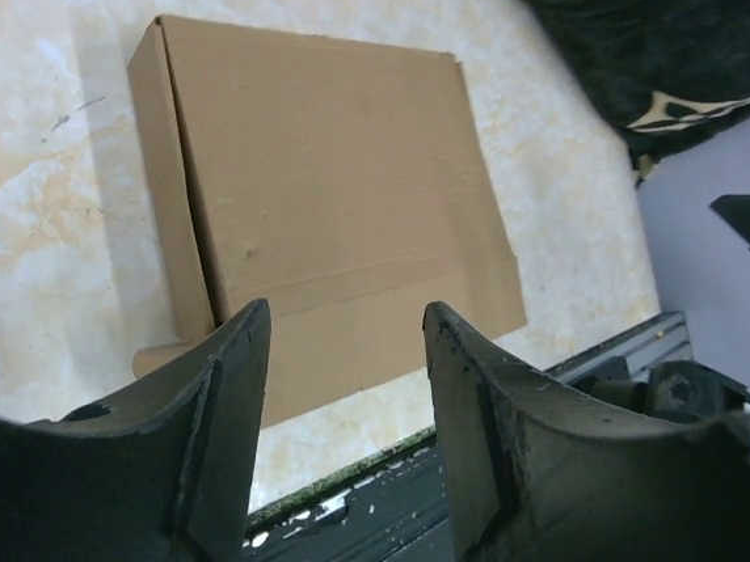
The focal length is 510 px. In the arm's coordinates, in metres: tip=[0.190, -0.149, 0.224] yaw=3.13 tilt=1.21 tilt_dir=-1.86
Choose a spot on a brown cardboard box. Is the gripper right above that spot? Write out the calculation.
Brown cardboard box: at (319, 161)
Where the gripper would land: (158, 348)
Gap right in the picture ~ 0.073 m
Gap up in the picture ~ 0.118 m
Picture right, in the arm's axes = (cos(yaw), sin(yaw)) = (cos(3.13), sin(3.13)) = (-1.000, 0.012)
Picture up, in the arm's axes = (-sin(yaw), cos(yaw)) = (-0.012, -1.000)
Move = gap right * picture right + gap up * picture up = 0.073 * (-1.000, 0.012) + 0.118 * (-0.012, -1.000) = (-0.074, -0.117) m
New position = tip + move = (0.190, -0.149) + (-0.074, -0.117) = (0.116, -0.266) m
Length of the move = sqrt((-0.074)**2 + (-0.117)**2) = 0.138 m
Lined up (within 0.02 m)? 0.138 >= 0.02, so no
